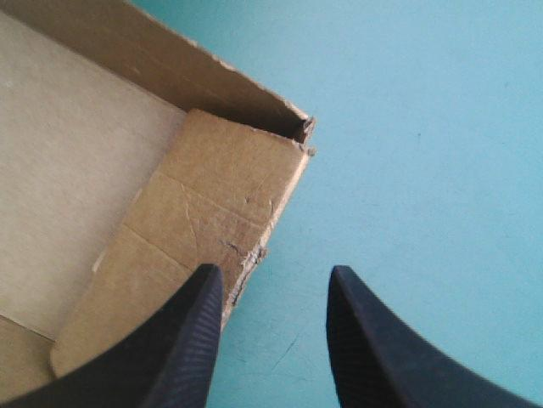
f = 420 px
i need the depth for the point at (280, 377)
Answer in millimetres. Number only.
304

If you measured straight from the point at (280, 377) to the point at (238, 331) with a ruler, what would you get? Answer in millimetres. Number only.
44

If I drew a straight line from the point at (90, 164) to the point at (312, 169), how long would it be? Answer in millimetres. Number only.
158

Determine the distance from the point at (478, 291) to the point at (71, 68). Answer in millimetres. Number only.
343

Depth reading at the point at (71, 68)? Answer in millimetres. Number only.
290

